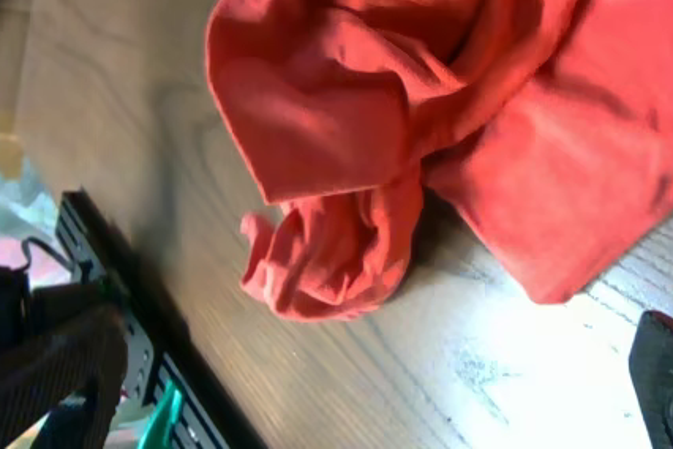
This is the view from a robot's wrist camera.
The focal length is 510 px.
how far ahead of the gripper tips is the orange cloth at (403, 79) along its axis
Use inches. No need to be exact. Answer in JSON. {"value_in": 4}
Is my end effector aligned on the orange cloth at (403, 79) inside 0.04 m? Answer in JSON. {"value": true}
